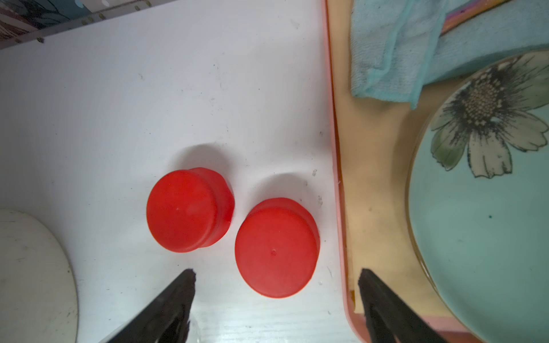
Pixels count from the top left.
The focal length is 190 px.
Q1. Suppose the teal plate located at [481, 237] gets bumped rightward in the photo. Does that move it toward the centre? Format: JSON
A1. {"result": "no"}

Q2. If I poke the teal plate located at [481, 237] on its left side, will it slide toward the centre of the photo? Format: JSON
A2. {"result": "no"}

